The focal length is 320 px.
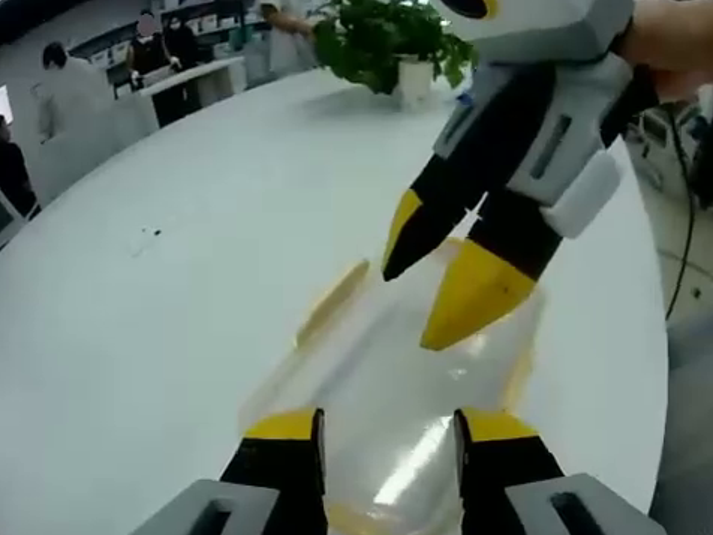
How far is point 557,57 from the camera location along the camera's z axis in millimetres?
82

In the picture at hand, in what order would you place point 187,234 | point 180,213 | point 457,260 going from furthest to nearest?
1. point 180,213
2. point 187,234
3. point 457,260

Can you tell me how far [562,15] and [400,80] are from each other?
1.948 feet

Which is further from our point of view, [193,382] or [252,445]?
[193,382]

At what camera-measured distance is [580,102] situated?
0.077 m

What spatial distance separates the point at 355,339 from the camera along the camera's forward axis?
0.241 meters

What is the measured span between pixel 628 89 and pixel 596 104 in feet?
0.056

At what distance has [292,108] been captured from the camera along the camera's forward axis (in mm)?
698

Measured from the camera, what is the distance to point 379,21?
477 mm

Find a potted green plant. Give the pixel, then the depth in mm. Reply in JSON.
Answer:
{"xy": [388, 36], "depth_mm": 491}

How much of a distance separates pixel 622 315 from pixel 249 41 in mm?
4170

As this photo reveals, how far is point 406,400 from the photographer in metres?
0.202

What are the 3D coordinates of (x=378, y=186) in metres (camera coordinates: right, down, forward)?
(0.027, -0.103, 0.397)

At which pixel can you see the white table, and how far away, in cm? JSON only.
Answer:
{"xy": [156, 306], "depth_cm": 27.6}

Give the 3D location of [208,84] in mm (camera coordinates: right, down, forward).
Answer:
(-1481, -1736, 2473)

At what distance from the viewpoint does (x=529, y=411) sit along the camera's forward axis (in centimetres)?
18.3

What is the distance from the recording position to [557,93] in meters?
0.087

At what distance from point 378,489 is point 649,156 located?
315.2 cm

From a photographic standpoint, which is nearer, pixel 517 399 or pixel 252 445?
pixel 252 445

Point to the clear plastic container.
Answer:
(384, 403)
